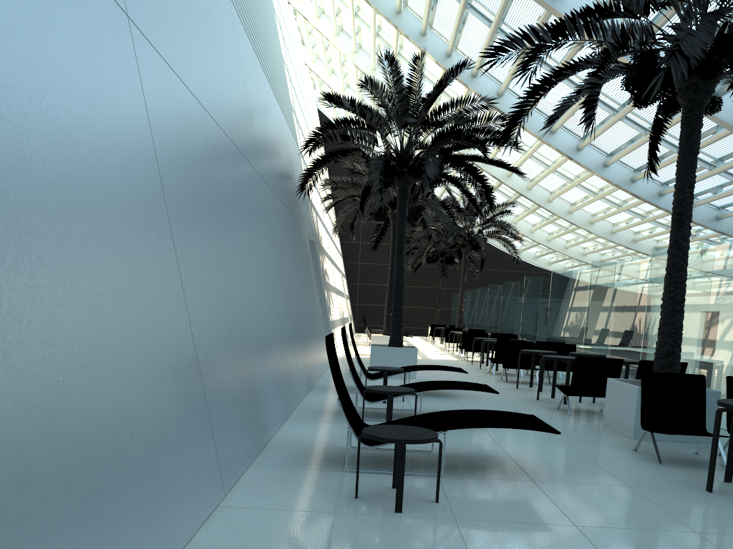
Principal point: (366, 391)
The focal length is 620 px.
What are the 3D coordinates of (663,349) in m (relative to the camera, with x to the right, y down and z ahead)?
(3.76, -0.52, 7.92)

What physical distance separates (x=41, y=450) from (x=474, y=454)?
4622 mm

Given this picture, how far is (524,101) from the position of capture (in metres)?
8.49

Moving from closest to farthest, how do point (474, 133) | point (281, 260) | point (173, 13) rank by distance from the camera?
point (173, 13) < point (281, 260) < point (474, 133)

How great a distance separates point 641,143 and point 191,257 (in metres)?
15.4

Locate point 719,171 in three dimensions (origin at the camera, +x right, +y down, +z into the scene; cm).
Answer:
(887, -552, 1570)

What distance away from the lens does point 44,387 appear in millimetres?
2346

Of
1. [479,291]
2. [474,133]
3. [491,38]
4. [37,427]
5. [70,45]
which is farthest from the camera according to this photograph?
[479,291]

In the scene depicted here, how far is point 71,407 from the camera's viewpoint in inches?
99.3

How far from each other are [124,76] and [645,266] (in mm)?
10103

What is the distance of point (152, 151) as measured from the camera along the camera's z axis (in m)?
4.13

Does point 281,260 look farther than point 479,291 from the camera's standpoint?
No

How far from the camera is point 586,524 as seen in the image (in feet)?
14.1

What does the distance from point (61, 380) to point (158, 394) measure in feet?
3.39

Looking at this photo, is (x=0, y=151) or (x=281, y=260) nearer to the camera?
(x=0, y=151)

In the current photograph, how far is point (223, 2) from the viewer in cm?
816

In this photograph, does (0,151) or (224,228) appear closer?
(0,151)

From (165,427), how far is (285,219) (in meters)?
8.31

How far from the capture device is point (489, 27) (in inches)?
615

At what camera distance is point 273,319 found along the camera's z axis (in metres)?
7.90

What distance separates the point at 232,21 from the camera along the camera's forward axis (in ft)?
28.6

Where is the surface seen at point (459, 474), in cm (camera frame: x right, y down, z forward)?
(82, 74, 547)

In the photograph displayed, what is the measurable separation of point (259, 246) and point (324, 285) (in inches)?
412
